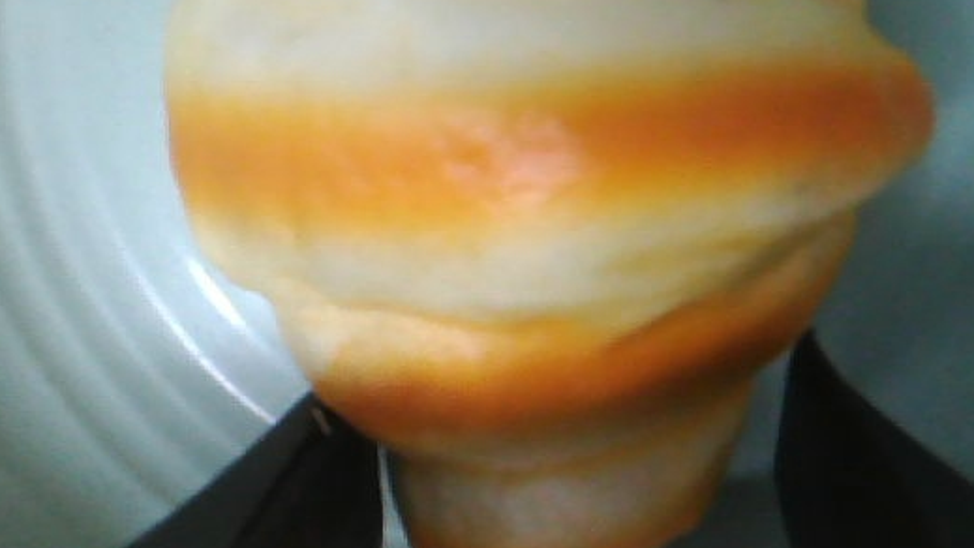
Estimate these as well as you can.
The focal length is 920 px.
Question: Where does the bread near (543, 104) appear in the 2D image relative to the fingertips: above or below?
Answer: above

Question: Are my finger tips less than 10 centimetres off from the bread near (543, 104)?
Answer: yes

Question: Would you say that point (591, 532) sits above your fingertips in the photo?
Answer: no

